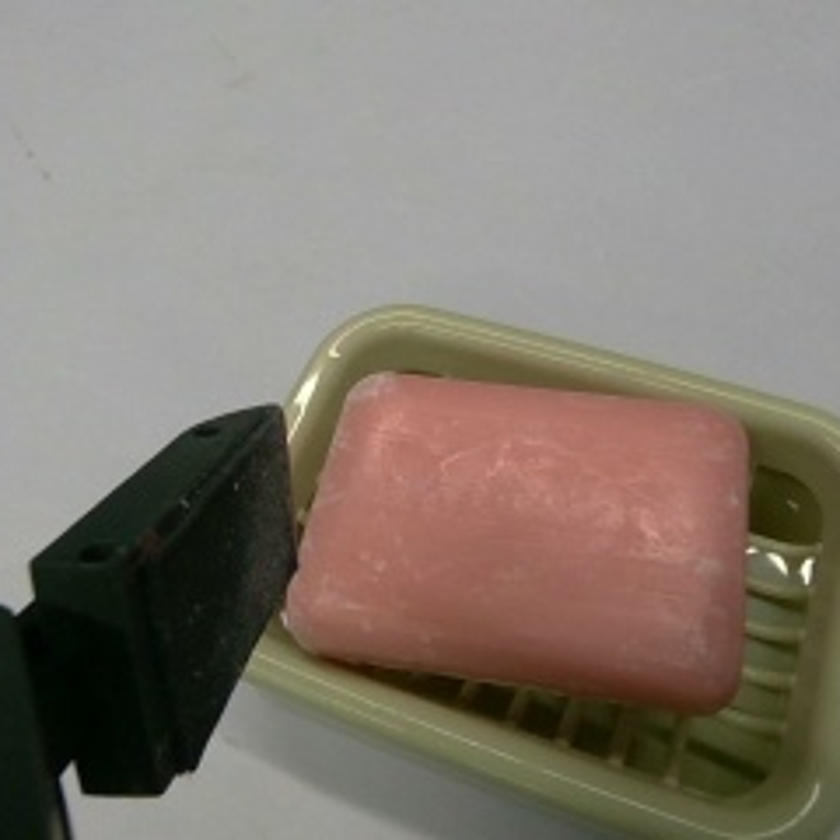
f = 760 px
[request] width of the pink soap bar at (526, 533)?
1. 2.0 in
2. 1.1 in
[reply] 1.
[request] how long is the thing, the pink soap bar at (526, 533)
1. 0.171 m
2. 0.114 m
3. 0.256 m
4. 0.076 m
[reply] 4.
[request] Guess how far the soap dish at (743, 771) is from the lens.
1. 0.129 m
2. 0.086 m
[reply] 1.
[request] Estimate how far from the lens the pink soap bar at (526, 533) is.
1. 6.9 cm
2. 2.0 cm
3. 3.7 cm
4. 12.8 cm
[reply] 4.
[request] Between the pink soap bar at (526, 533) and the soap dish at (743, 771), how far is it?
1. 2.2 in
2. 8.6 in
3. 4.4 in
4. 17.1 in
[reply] 1.
